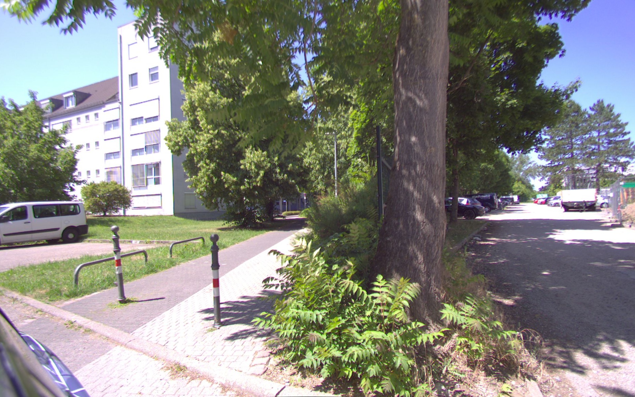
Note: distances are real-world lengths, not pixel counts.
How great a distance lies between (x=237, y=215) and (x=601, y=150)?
62095 mm

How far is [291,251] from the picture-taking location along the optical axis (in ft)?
32.2

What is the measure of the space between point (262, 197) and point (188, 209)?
17269 millimetres

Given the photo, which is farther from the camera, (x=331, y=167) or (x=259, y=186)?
(x=331, y=167)

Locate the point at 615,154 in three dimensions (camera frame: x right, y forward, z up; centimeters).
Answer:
(4510, 4918, 617)

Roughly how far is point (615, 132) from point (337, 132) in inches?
2579

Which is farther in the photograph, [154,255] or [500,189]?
[500,189]

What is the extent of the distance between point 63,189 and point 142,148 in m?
13.4

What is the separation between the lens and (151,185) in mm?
32941

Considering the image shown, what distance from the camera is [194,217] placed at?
33.5 m

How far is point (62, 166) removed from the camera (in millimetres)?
20300

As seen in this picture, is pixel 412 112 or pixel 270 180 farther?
pixel 270 180

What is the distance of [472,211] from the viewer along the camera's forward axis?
22.8 m

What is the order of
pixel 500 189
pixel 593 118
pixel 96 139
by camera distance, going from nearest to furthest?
pixel 96 139
pixel 593 118
pixel 500 189

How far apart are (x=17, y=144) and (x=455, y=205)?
80.9ft

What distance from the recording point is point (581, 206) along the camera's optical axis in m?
28.9

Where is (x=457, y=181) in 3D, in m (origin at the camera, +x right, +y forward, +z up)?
(6.99, 15.90, 0.76)

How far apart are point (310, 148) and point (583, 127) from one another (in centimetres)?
5706

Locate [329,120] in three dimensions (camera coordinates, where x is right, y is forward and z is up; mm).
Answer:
(206, 3980, 903)

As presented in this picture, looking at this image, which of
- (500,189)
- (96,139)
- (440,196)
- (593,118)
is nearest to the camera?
(440,196)

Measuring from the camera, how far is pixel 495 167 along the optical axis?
52487 mm

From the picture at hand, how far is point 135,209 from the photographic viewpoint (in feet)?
111

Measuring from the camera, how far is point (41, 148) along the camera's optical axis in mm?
20149
